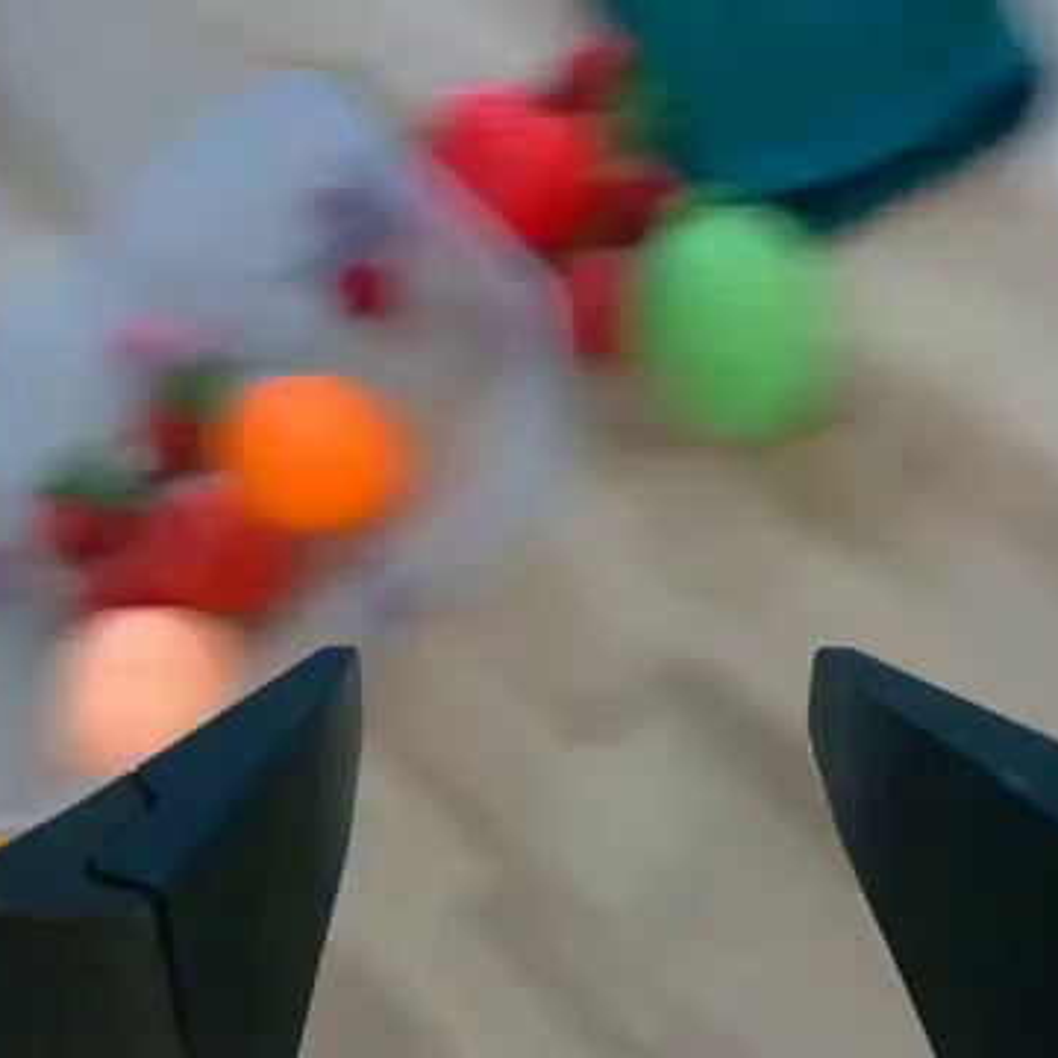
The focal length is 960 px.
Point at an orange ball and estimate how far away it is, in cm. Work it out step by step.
Location: (312, 451)
Edge pixels: (249, 387), (378, 516)
Apparent size = √((378 − 249)² + (516 − 387)²) = 182 px
Real size ≈ 5.4 cm
Distance from the camera = focal length × real size / apparent size = 960 × 5.4 / 182 = 28.5 cm
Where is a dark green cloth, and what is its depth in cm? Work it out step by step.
Location: (836, 98)
Edge pixels: (665, 114), (1024, 114)
Apparent size = 1024 − 665 = 359 px
Real size ≈ 10.8 cm
Distance from the camera = focal length × real size / apparent size = 960 × 10.8 / 359 = 28.9 cm
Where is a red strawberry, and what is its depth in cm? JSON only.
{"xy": [595, 69], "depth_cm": 31.0}
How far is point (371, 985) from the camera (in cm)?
27.5
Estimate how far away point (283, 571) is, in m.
0.303
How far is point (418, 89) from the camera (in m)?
0.363
